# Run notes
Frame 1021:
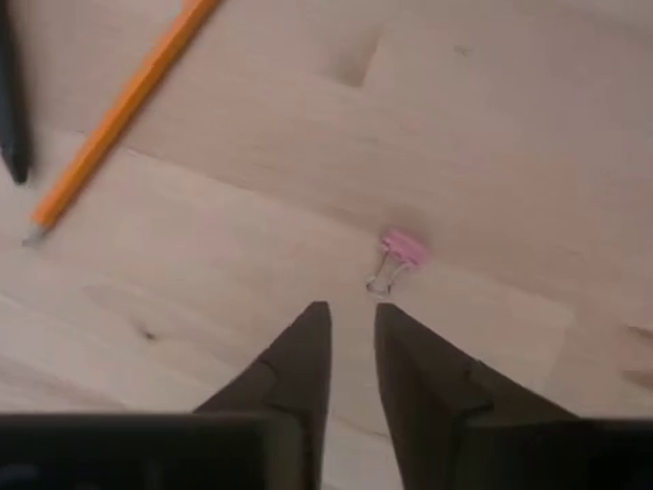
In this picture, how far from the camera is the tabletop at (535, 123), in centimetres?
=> about 14.9cm
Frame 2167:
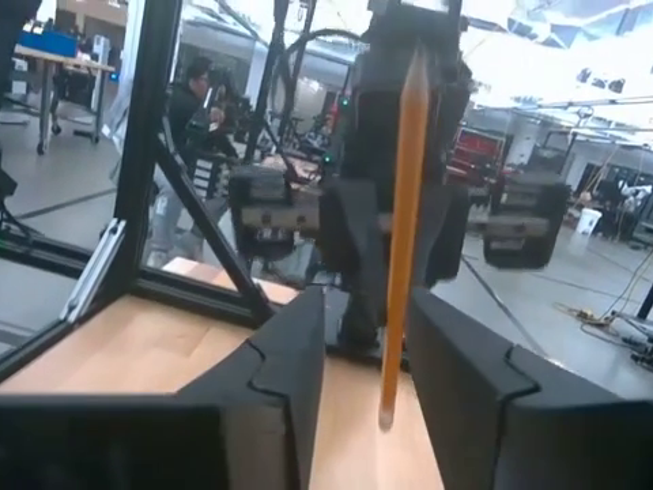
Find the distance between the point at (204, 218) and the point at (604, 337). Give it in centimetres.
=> about 388.3cm
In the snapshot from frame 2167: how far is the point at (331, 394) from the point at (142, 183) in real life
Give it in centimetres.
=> about 37.0cm
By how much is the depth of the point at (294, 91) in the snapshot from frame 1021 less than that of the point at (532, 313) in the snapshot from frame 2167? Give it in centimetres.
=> 348.2cm
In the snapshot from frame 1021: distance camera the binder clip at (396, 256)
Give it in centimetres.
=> about 15.8cm
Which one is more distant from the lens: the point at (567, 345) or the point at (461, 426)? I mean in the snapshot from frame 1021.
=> the point at (567, 345)
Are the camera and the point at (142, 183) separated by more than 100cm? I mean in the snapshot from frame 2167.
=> no
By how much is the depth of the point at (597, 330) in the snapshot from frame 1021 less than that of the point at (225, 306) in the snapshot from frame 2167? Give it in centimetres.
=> 49.2cm
